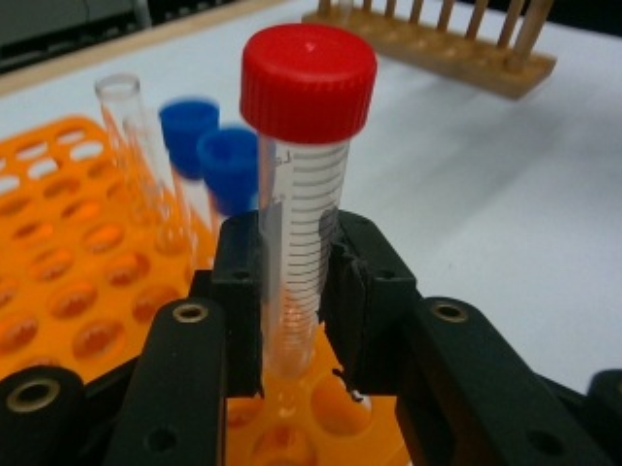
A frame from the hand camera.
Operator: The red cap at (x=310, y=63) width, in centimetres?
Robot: Approx. 1.6 centimetres.
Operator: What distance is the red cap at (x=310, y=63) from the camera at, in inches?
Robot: Approx. 2.0 inches.
